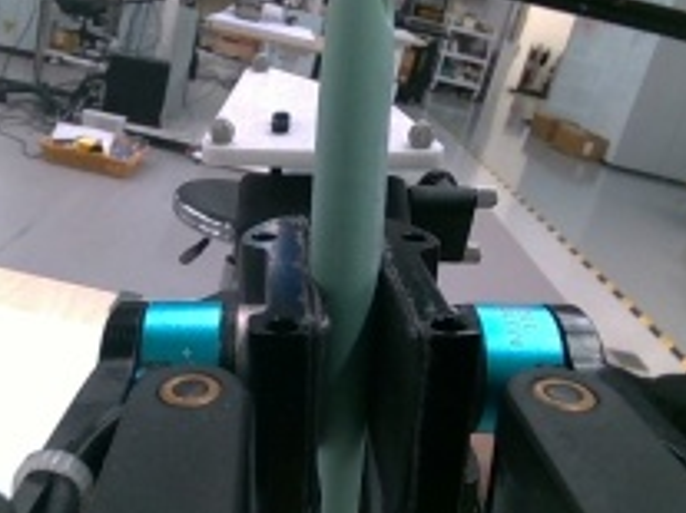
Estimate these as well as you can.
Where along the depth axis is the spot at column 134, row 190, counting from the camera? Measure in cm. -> Approx. 276.0 cm
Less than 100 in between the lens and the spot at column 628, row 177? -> No
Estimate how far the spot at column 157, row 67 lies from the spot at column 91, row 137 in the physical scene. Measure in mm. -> Approx. 611 mm
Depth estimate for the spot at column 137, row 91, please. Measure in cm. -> Approx. 331.2 cm
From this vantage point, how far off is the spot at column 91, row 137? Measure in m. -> Approx. 2.864 m
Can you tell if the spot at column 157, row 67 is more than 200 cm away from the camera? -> Yes
